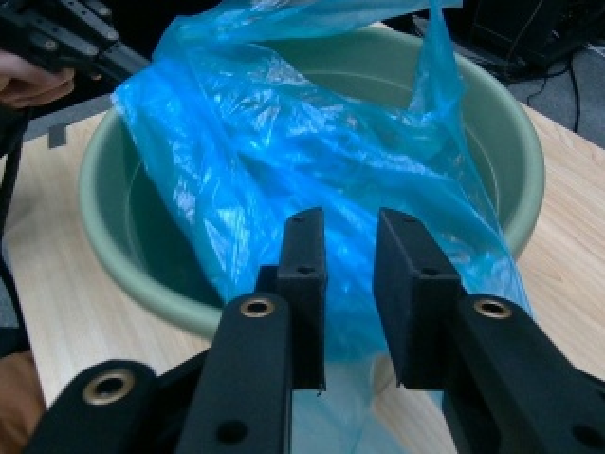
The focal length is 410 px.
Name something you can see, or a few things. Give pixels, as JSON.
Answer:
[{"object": "bag film", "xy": [287, 141]}]

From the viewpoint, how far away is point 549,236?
1.290 feet

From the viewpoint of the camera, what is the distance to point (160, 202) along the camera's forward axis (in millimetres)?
245

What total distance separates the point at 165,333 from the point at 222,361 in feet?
1.055

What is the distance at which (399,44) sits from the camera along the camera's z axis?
25.3cm

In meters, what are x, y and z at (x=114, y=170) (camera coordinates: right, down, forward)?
(-0.095, -0.029, 0.210)

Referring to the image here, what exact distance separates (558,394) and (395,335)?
3.6 cm

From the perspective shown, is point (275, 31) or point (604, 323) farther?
point (604, 323)

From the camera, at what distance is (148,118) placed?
201 millimetres

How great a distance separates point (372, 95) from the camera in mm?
282

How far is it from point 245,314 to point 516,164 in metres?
0.171

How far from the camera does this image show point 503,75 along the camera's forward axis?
1572 millimetres

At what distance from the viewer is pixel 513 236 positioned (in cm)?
15.8

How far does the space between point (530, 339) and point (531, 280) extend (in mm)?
350

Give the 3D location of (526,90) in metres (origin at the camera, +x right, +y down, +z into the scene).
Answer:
(0.857, -0.523, 1.553)

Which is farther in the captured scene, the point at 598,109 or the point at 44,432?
the point at 598,109

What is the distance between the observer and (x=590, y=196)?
16.59 inches

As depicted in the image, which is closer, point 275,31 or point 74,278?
point 275,31
